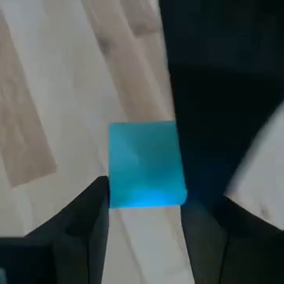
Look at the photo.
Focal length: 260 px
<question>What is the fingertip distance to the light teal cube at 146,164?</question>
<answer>Approximately 14mm.</answer>
